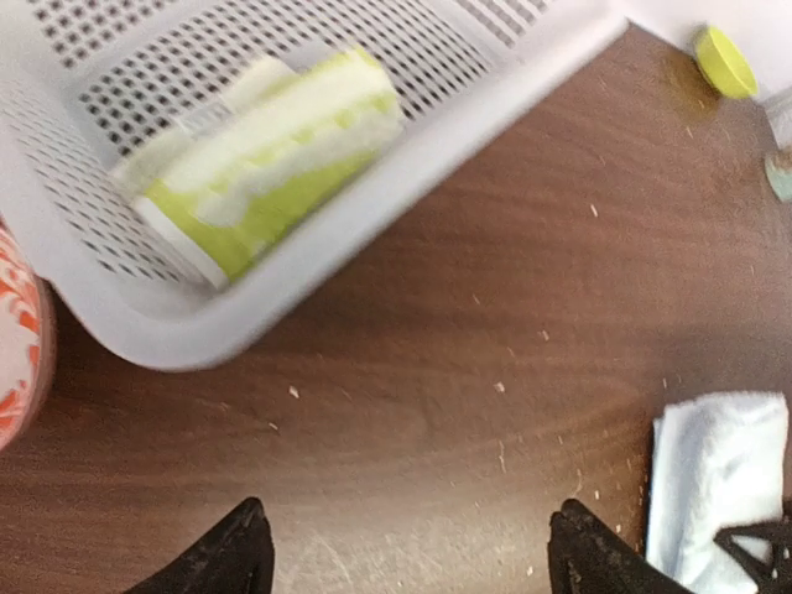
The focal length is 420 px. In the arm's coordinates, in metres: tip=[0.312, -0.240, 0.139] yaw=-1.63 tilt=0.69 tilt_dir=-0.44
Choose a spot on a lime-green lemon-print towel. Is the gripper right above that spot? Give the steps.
Lime-green lemon-print towel: pixel (227, 201)
Where the gripper would land: (339, 454)
Offset right in the picture ≈ -0.060 m
Offset up in the picture ≈ 0.107 m
Picture right, in the arm's axes = (cos(yaw), sin(yaw)) = (cos(-1.63), sin(-1.63)) = (-0.059, -0.998)
Picture up, in the arm's axes = (-sin(yaw), cos(yaw)) = (0.998, -0.059)
Move = offset right × picture right + offset up × picture up = -0.060 × (-0.059, -0.998) + 0.107 × (0.998, -0.059) = (0.110, 0.054) m
Target = tip + move = (0.312, -0.240) + (0.110, 0.054) = (0.422, -0.186) m
Length of the move = √(0.110² + 0.054²) = 0.123 m
Lined up (within 0.02 m)? 0.123 ≥ 0.02, so no
